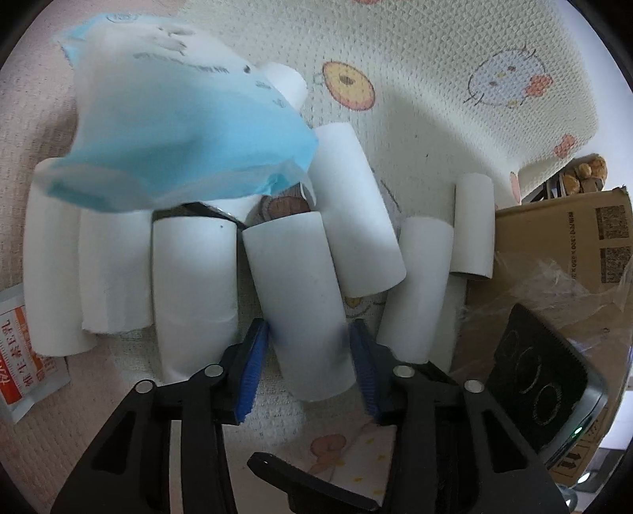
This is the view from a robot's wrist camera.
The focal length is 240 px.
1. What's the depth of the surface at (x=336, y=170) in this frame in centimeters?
11 cm
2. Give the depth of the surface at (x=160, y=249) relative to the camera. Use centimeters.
9 cm
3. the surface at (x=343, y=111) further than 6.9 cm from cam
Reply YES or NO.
YES
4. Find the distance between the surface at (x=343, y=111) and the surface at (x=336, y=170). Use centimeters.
8 cm
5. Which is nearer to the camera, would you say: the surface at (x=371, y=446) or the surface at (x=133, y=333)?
the surface at (x=133, y=333)
